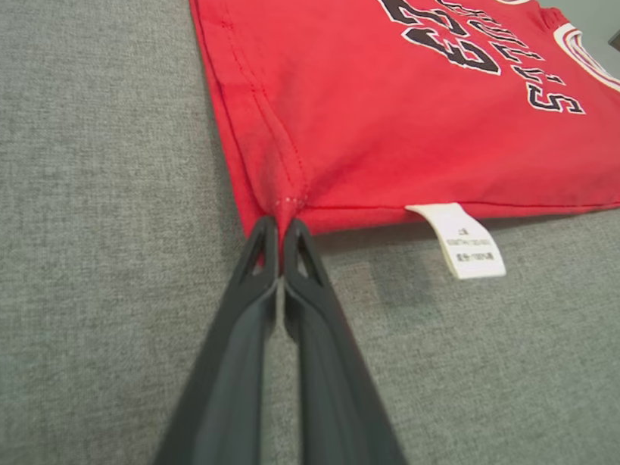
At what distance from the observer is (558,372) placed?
157 mm

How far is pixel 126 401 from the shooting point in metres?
0.092

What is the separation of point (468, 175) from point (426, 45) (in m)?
0.113

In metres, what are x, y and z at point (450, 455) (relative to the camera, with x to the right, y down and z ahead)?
(0.043, 0.070, 0.124)

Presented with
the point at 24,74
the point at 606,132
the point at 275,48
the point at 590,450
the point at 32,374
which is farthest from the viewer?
the point at 606,132

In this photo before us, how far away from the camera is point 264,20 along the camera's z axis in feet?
0.634

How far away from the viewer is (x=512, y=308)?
0.160 metres

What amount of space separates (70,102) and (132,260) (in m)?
0.067

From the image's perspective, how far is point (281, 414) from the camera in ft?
0.351

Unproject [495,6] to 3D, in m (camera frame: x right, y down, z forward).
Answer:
(0.179, -0.219, 0.362)

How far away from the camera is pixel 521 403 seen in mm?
143

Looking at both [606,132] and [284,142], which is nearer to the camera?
[284,142]

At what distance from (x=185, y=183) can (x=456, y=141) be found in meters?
0.138

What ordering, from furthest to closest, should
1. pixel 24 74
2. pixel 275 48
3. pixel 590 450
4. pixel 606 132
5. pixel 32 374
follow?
1. pixel 606 132
2. pixel 275 48
3. pixel 590 450
4. pixel 24 74
5. pixel 32 374

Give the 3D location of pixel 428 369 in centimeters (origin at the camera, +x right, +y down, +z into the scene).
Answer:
(3.9, 4.6, 13.3)

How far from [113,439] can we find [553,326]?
168 millimetres

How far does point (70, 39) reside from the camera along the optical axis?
137 mm

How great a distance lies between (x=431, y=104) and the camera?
7.87 inches

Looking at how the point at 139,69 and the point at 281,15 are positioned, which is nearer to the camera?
the point at 139,69

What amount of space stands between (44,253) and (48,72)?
7.6cm

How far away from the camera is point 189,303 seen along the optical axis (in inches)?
4.29

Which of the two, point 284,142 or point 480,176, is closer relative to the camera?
point 284,142
